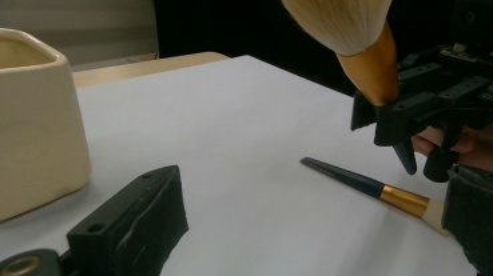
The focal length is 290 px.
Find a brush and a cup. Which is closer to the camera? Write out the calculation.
Brush: at (424, 208), depth ≈ 29.5 cm
Cup: at (44, 148), depth ≈ 19.8 cm
Depths: 19.8 < 29.5
Answer: cup
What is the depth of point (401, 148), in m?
0.198
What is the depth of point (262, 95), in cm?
48.3
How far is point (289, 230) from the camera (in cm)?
25.4
